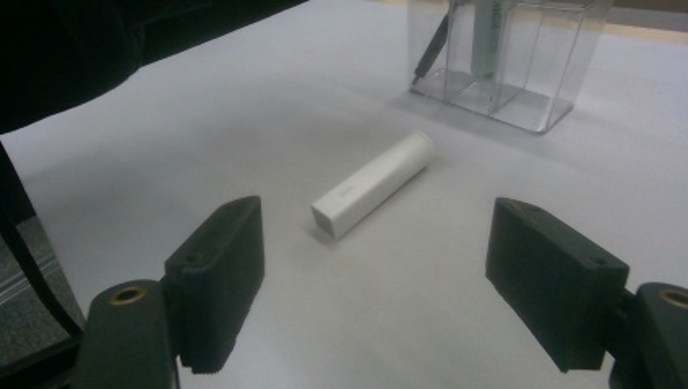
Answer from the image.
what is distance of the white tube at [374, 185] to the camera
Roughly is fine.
21 centimeters.

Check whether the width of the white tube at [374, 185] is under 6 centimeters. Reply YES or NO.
YES.

